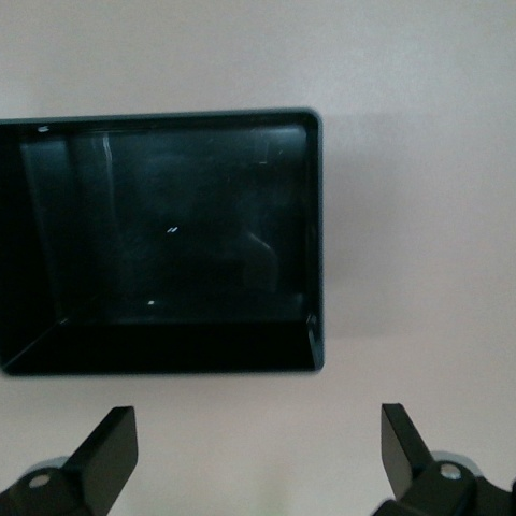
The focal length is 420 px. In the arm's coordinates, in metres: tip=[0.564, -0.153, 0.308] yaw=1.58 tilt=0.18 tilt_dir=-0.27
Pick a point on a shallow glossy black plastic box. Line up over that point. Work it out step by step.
Shallow glossy black plastic box: pixel (141, 244)
Where the gripper would land: (287, 234)
Error right in the picture ≈ -0.163 m
Error up in the picture ≈ -0.010 m
Picture right, in the arm's axes = (cos(yaw), sin(yaw)) = (cos(1.58), sin(1.58)) = (-0.009, 1.000)
Picture up, in the arm's axes = (-sin(yaw), cos(yaw)) = (-1.000, -0.009)
Move = error right * picture right + error up * picture up = -0.163 * (-0.009, 1.000) + (-0.010) * (-1.000, -0.009) = (0.011, -0.163) m
New position = tip + move = (0.564, -0.153) + (0.011, -0.163) = (0.575, -0.316) m
Length of the move = sqrt(0.011^2 + (-0.163)^2) = 0.163 m
Lined up before the move (within 0.02 m)? 0.163 >= 0.02, so no
